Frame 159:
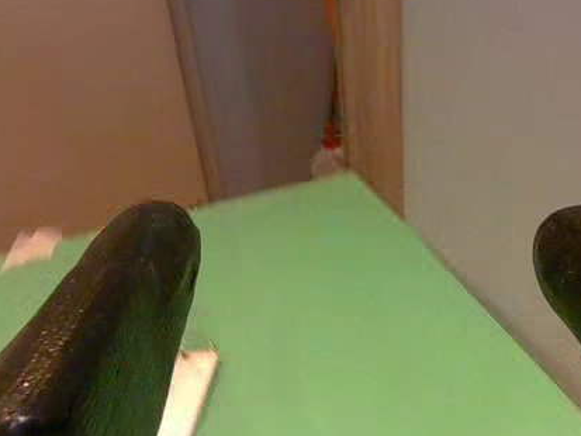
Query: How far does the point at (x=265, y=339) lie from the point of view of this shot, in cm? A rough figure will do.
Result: about 42 centimeters
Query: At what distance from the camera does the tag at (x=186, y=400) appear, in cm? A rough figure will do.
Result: about 37 centimeters
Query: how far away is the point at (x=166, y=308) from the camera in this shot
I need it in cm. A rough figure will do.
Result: about 8 centimeters
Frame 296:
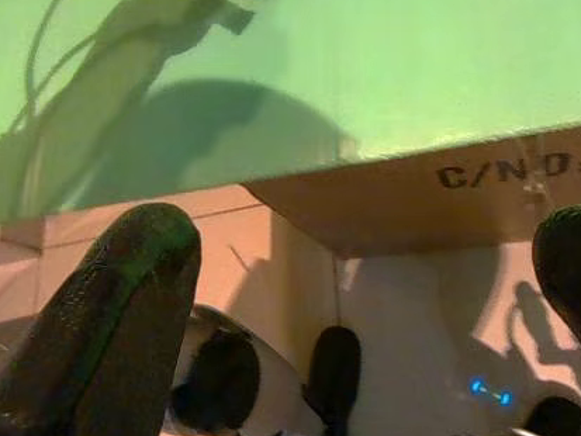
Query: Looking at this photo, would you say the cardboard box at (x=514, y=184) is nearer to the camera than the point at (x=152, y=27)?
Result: no
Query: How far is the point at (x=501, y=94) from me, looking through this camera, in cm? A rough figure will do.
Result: about 22 centimeters
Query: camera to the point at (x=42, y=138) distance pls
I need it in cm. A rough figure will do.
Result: about 33 centimeters
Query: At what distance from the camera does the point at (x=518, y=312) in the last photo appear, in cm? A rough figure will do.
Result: about 63 centimeters
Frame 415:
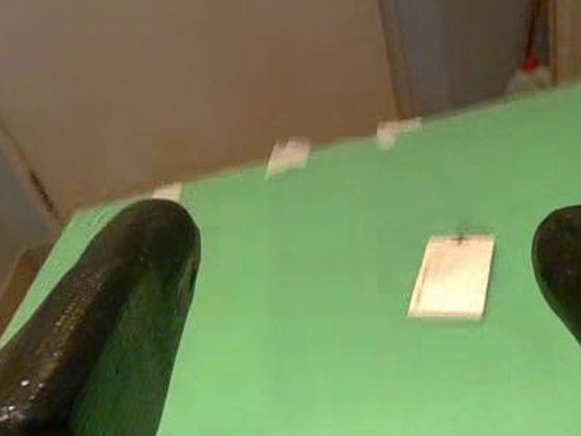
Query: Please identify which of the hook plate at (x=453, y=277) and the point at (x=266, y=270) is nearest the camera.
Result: the hook plate at (x=453, y=277)
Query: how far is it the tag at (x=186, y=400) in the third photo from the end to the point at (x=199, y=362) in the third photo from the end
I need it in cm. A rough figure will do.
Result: about 3 centimeters
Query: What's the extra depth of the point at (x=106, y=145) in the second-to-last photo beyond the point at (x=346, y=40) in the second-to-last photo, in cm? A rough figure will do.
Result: about 4 centimeters
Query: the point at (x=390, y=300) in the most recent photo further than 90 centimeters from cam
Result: no
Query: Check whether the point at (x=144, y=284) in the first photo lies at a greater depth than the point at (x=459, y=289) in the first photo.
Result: no
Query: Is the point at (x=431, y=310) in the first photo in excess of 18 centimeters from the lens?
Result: yes
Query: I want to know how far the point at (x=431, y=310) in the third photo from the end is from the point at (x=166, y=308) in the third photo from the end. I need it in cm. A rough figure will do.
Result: about 38 centimeters
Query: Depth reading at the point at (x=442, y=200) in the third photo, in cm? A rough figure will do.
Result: about 45 centimeters
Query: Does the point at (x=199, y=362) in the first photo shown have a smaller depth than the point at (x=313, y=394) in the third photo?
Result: no
